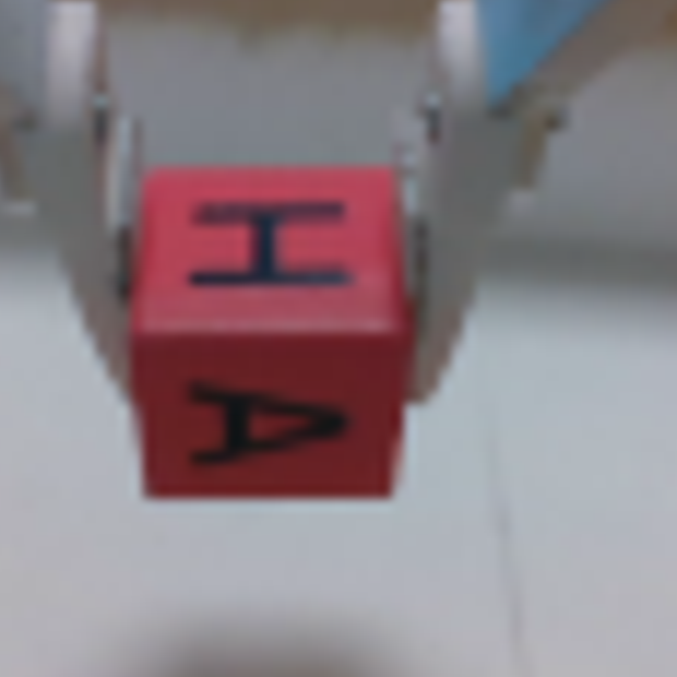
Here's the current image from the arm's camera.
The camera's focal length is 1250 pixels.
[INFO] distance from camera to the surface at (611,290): 13.8 inches
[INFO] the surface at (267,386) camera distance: 7.2 inches
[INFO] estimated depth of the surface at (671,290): 13.9 inches
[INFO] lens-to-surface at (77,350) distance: 12.1 inches
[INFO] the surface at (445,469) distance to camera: 11.0 inches
